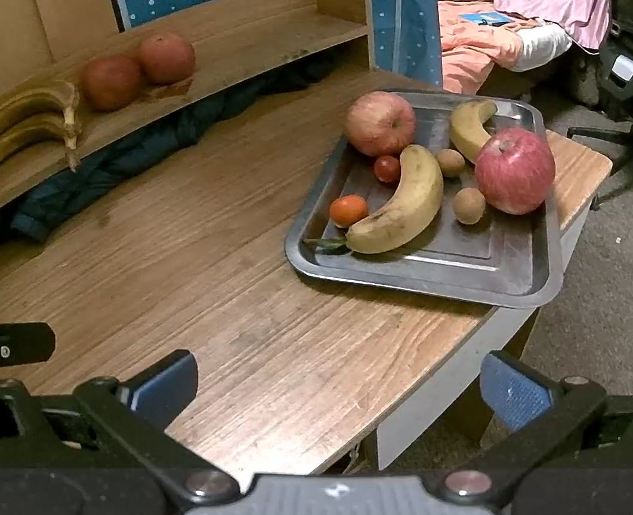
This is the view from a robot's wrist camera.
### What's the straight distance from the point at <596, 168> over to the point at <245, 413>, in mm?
382 millimetres

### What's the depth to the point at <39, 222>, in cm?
37.7 centimetres

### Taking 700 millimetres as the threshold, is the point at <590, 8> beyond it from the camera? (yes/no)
yes

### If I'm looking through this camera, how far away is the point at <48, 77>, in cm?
40.2 centimetres

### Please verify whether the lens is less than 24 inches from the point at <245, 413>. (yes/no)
yes

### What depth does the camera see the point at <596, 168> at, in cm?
36.5 centimetres

